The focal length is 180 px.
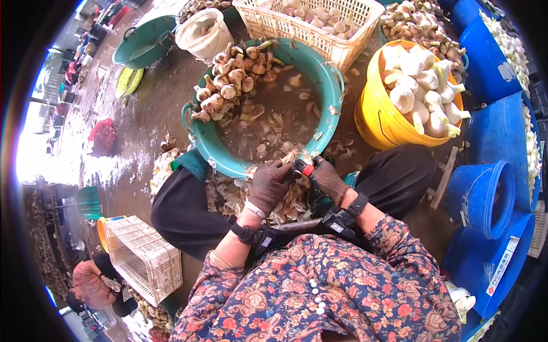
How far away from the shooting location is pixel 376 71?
0.325m

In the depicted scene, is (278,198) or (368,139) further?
(368,139)

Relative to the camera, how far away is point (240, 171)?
57.1 centimetres

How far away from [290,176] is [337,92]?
1.095 feet

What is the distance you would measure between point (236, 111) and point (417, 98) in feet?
2.042

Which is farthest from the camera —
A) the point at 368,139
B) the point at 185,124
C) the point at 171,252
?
the point at 171,252

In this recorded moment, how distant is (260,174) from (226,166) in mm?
255

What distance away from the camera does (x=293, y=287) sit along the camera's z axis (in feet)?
0.632

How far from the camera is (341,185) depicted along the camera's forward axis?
34.0 centimetres

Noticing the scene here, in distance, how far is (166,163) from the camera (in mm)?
677

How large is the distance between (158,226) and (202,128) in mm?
408

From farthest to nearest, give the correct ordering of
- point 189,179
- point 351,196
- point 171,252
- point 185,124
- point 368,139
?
point 171,252
point 368,139
point 185,124
point 189,179
point 351,196

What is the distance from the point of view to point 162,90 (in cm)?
81.4

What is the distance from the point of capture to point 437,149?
23.11 inches

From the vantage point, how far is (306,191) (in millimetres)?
679

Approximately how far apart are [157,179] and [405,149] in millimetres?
954

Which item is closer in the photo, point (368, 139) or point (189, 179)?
point (189, 179)

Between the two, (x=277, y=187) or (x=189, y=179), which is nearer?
(x=277, y=187)

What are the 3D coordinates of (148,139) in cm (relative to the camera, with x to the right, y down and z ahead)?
(-88.1, -21.4, 83.5)

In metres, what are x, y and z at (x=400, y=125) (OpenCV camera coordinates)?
(0.259, -0.111, 0.338)

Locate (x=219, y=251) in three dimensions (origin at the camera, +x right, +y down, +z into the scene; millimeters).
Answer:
(-147, 167, 326)

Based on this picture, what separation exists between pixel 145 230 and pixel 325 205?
1105mm

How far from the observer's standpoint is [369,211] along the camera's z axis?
1.054 ft
